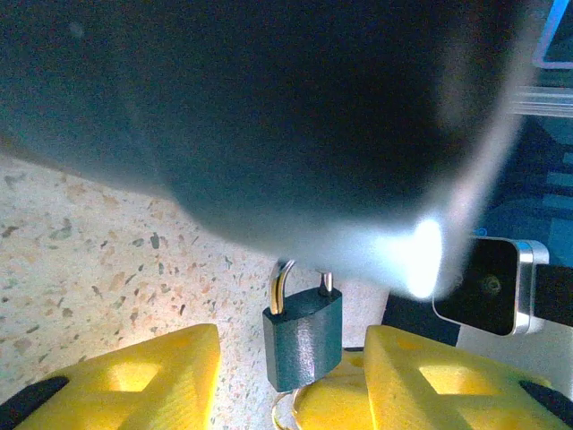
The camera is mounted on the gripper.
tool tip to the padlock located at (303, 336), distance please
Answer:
Roughly 0.007 metres.
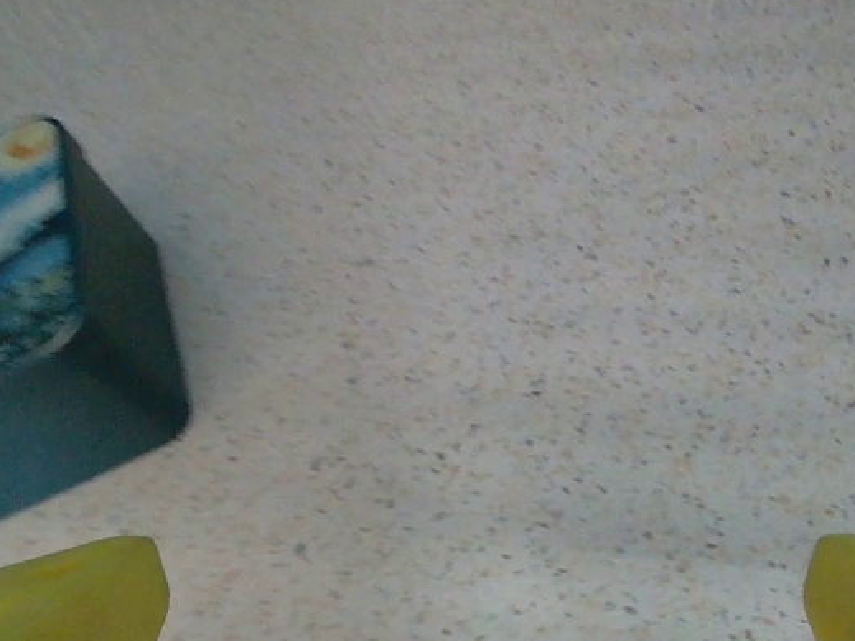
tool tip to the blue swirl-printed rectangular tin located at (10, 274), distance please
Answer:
Roughly 0.207 metres.
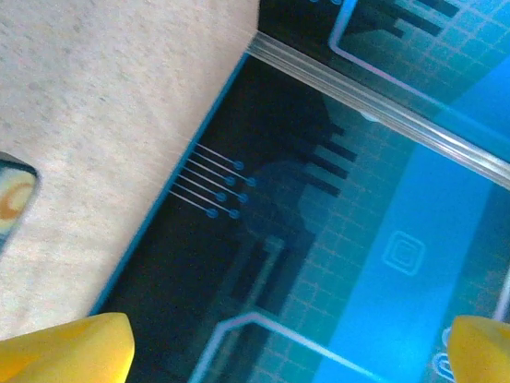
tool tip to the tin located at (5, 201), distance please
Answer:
Roughly 0.148 metres.
